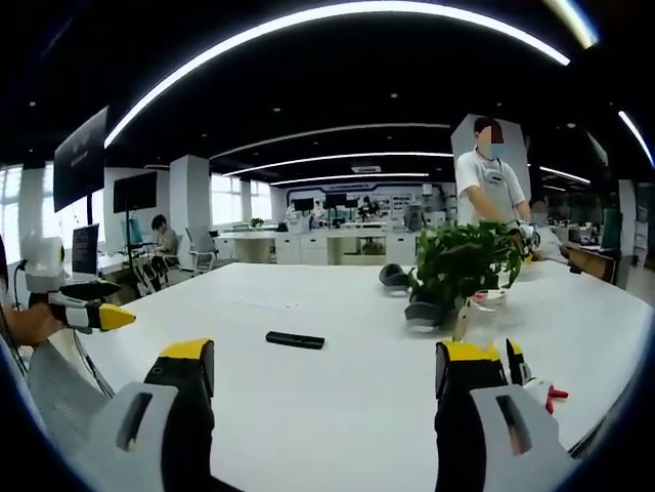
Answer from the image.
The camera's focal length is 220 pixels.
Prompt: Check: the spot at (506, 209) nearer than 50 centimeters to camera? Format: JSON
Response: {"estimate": false}

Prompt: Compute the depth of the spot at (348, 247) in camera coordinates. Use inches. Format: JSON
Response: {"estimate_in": 180.0}

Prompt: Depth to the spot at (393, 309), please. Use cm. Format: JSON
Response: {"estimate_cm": 65.9}

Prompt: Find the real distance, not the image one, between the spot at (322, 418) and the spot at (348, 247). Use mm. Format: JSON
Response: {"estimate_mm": 4343}

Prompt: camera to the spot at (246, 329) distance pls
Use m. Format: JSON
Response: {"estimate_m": 0.556}

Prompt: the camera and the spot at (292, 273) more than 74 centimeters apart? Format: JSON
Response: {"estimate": true}

